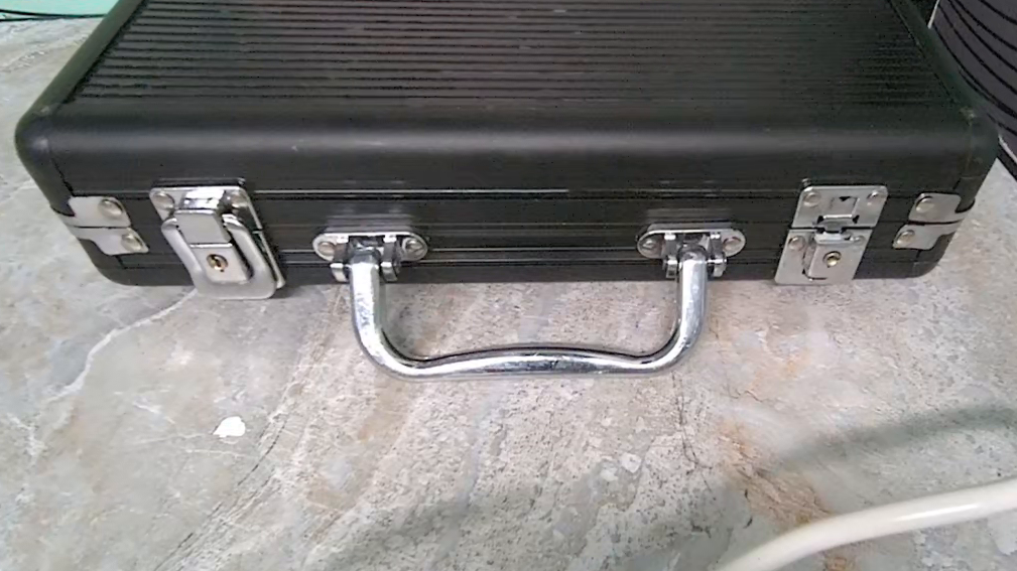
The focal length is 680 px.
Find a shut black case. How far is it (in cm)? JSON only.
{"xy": [508, 32], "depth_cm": 24.8}
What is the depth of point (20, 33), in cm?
34.6
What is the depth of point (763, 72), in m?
0.239
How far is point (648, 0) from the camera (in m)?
0.265
